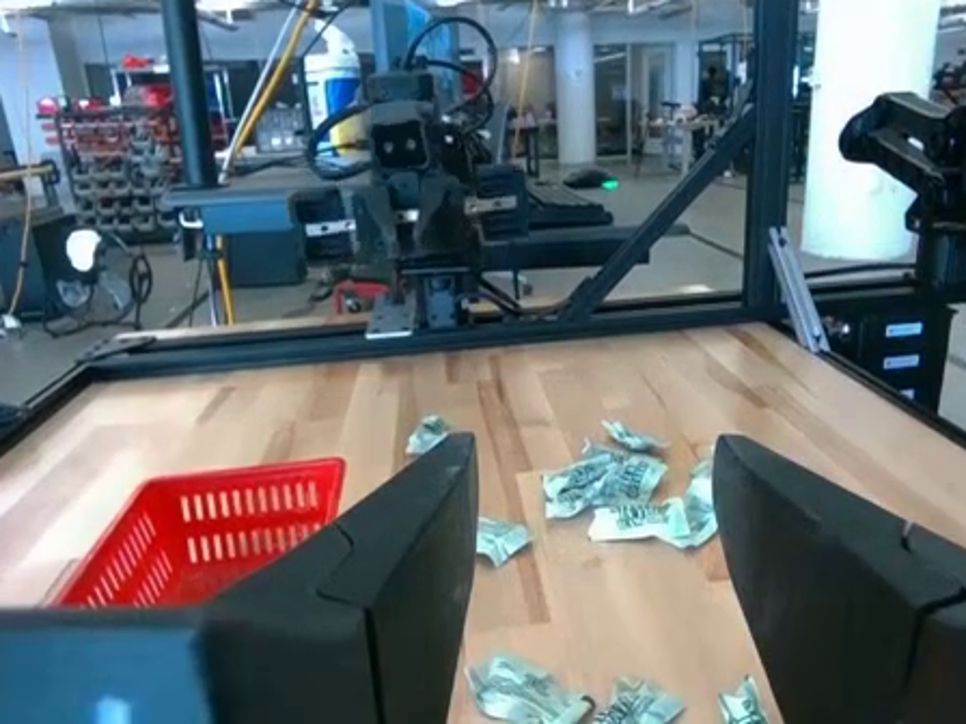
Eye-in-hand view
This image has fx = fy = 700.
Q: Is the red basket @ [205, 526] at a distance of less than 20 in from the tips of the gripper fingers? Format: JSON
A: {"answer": true}
